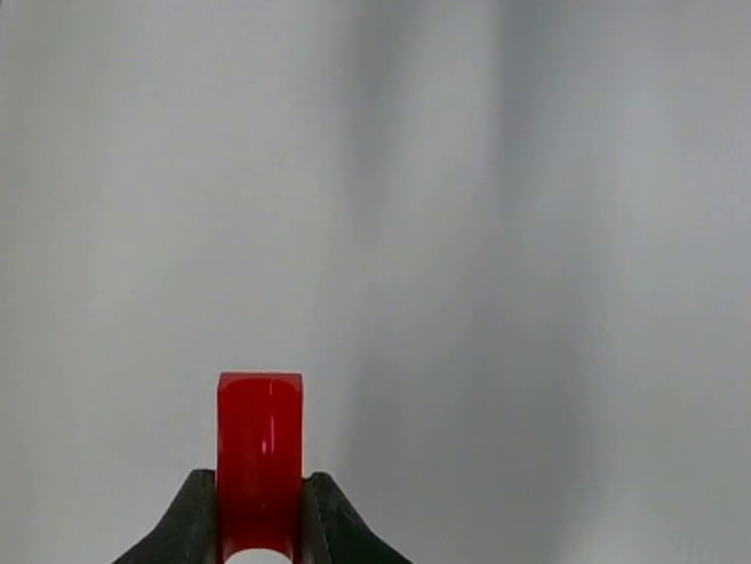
> What is the length of the small red plastic brick at column 257, row 478 at its widest or tallest, whichever is longer, in cm? Roughly is fine. Just the number.
3
